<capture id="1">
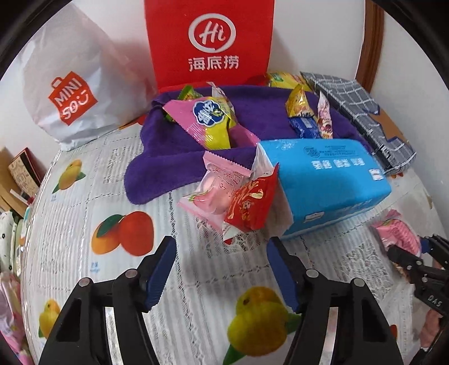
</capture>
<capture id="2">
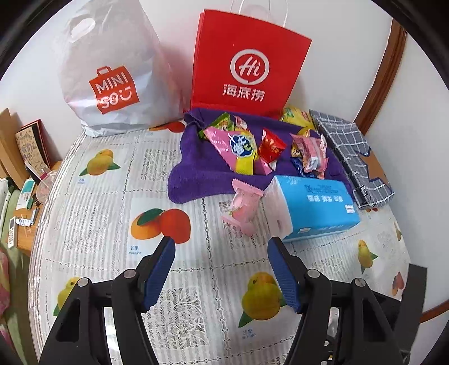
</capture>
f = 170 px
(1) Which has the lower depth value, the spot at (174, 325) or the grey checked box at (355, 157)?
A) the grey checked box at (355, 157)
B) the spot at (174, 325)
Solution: B
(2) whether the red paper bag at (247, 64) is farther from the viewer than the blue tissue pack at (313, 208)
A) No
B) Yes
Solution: B
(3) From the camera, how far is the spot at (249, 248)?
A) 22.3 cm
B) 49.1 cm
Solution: A
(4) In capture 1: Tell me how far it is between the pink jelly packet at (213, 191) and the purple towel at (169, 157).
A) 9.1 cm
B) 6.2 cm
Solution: B
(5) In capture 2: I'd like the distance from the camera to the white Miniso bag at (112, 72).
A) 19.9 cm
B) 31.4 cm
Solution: A
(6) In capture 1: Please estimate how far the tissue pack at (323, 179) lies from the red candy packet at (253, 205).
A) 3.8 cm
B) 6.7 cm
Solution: B
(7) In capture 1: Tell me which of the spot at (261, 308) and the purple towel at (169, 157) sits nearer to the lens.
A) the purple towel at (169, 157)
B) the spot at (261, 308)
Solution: B
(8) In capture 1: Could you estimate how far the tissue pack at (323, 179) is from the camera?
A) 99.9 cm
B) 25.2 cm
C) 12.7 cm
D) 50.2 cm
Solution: C
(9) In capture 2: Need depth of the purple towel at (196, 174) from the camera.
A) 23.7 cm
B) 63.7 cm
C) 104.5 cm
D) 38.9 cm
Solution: A
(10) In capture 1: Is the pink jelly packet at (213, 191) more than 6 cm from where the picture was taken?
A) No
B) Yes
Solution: B
